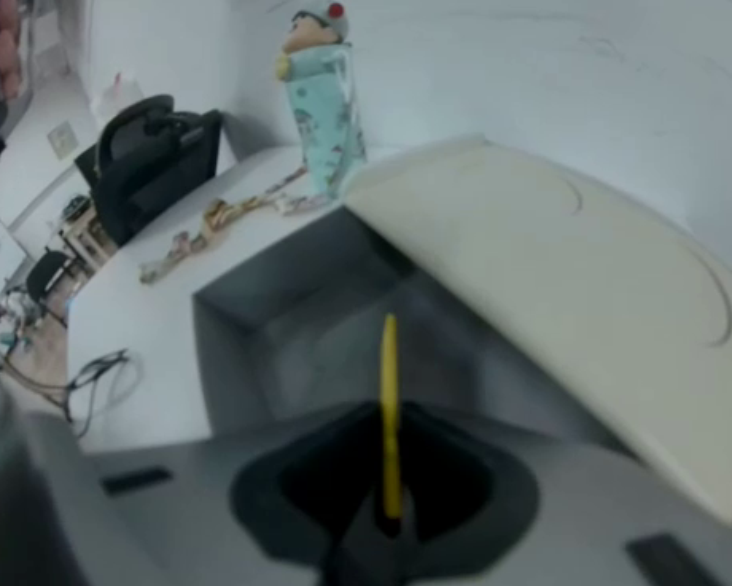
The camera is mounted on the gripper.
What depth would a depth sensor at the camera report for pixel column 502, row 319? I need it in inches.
3.0 inches
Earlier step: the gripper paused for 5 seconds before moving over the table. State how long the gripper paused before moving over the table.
5 seconds.
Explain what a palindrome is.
A palindrome is a word or phrase that reads the same forwards and backwards, such as "level".
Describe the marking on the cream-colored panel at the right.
It has thin, curved gray lines on its pale surface.
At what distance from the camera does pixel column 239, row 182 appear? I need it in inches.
16.7 inches
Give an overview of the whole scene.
A gripper is positioned above a white table with a gray open container and a large cream panel beside it. A light teal item with a cartoon-like figure's head on top stands against the white wall, near a twisted strip of patterned cloth. Black chairs and other furniture are visible in the background on the left.
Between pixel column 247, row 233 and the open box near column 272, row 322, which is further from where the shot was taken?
pixel column 247, row 233
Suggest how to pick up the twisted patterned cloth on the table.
Pinch it gently at a thick, bunched part.
